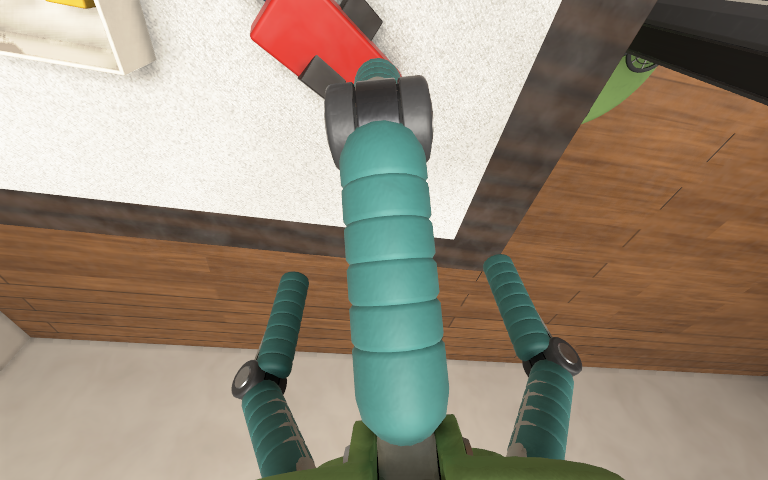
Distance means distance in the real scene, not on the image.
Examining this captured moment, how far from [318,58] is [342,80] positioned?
1.54 inches

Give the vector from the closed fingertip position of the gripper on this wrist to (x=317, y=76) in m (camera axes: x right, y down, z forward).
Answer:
(-0.086, -0.199, 0.250)

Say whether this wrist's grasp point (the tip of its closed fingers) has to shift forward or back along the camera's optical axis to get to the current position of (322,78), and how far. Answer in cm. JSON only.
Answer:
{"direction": "forward", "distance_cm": 25.4}

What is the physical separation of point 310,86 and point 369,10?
0.376ft

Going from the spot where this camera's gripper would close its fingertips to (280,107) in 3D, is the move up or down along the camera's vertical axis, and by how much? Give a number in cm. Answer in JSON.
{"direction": "up", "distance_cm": 19.8}

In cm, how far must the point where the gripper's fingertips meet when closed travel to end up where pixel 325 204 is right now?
48.4

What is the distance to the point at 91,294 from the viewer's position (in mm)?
1937

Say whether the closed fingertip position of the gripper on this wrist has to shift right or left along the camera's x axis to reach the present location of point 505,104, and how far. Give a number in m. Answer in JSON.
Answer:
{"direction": "right", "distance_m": 0.188}

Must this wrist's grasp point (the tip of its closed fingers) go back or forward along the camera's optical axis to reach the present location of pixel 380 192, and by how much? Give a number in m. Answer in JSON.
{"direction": "back", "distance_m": 0.091}

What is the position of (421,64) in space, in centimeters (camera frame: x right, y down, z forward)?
(5.4, -25.1, 43.7)

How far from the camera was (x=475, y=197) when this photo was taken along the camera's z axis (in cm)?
60.7

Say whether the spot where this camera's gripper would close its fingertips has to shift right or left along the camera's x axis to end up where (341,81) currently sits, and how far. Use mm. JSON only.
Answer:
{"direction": "left", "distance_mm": 59}

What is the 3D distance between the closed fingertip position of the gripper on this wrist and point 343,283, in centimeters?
185.4

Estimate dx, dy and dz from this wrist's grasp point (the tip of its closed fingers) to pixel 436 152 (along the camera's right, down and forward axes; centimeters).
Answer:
(8.8, -14.6, 39.8)

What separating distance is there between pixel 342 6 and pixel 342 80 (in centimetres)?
7.8

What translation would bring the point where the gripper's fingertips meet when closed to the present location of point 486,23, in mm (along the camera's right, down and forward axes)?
(134, -282, 274)

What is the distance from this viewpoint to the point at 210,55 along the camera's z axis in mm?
421

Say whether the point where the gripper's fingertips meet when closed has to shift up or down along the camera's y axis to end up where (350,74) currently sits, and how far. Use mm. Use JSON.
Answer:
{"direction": "up", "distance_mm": 209}

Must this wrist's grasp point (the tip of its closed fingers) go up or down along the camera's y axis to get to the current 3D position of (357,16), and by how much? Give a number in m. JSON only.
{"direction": "up", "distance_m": 0.264}

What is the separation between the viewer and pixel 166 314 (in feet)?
6.923
